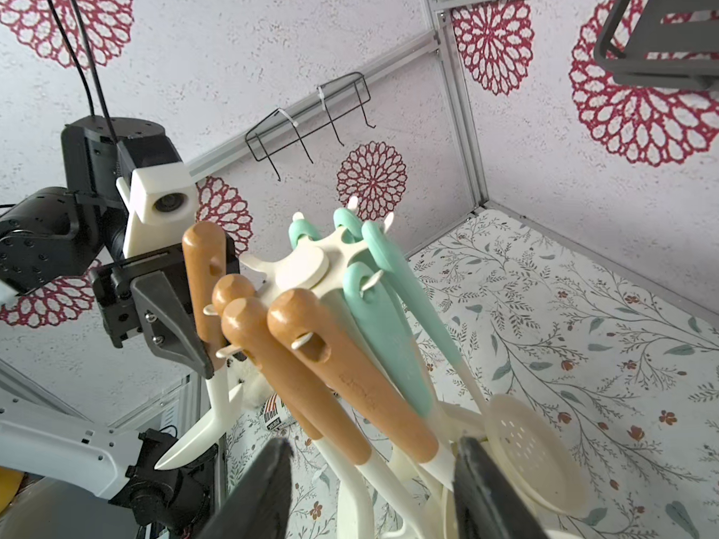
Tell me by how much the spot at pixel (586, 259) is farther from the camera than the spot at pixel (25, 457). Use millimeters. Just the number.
194
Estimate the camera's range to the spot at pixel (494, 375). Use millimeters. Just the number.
543
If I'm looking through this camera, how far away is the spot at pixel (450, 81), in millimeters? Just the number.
748
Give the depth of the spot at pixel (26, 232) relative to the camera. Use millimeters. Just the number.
301
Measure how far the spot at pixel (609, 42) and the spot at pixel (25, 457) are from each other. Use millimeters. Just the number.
748
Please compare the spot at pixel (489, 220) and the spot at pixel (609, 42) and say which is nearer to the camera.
spot at pixel (609, 42)
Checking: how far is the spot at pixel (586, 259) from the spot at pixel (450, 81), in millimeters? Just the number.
436
